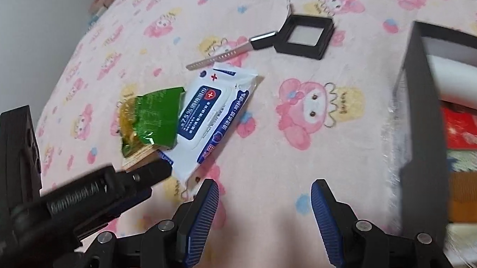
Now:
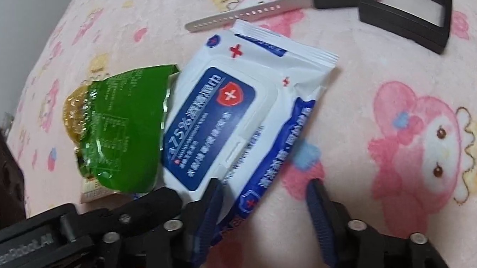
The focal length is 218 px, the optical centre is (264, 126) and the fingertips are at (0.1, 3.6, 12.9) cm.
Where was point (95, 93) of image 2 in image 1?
[140, 101]
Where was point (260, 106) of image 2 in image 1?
[223, 97]
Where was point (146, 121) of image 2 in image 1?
[170, 114]
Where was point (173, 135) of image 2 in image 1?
[183, 117]
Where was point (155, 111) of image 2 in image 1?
[174, 109]
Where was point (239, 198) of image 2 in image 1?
[212, 136]
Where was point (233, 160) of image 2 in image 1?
[210, 121]
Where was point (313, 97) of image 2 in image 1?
[247, 89]
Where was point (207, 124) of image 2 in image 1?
[199, 108]
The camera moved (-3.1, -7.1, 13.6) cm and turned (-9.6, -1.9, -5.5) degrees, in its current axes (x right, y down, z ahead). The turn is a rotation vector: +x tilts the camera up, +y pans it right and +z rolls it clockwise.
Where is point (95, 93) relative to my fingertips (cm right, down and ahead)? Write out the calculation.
Same point in image 1: (140, 101)
Lens distortion: too large to triangulate
Depth by eye ~ 12.4 cm
Right of the camera ~ -12.4 cm
Down from the camera ~ -2.5 cm
From the fingertips = (right, down, depth) - fingertips = (-12.4, -2.5, 12.4) - (0.1, 3.6, 12.9) = (-12.5, -6.1, -0.5) cm
If I closed now, would that point be between the fingertips? no
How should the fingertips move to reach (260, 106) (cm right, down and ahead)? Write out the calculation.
Same point in image 1: (223, 97)
Lens distortion: small
With the camera's turn undone = (223, 97) rotated by (9.6, 1.9, 5.5) degrees = (234, 55)
Shift in y = 55 - 106 = -51 px
Pixels from centre = 55 - 126 = -71 px
Depth = (focal length * move down - pixels from centre * move ahead) / shift = (218 * (-7.1) - (-71) * 13.6) / (-51) = (-1547.8 - (-965.6)) / (-51) = -582.2 / (-51) = 11.4 cm
Right of the camera = (x - centre x) * depth / focal length = (260 - 264) * 11.4 / 218 = -0.2 cm
Down from the camera = (y - centre y) * depth / focal length = (106 - 126) * 11.4 / 218 = -1.0 cm
From the fingertips = (right, down, depth) - fingertips = (-0.2, -1.0, 11.4) - (0.1, 3.6, 12.9) = (-0.3, -4.6, -1.5) cm
If I closed now, would that point be between the fingertips? no
